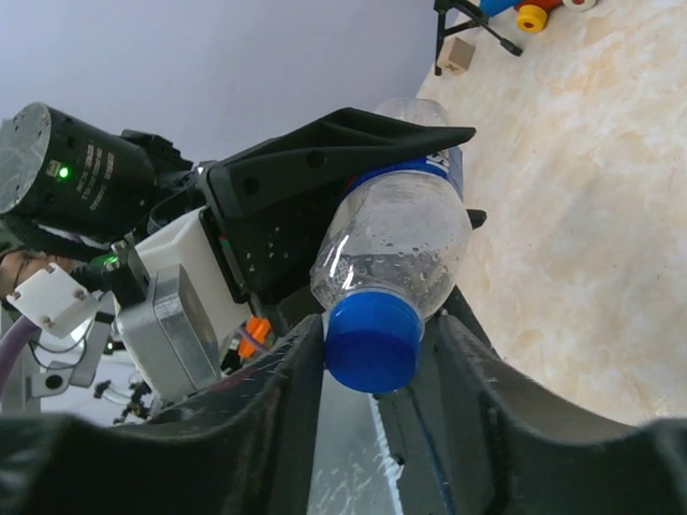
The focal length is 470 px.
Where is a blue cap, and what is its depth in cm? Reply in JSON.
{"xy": [373, 341], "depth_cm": 13.7}
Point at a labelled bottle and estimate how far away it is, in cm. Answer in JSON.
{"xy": [396, 231], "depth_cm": 17.5}
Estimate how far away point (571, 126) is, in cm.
36.5
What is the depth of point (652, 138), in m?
0.29
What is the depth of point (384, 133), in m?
0.24
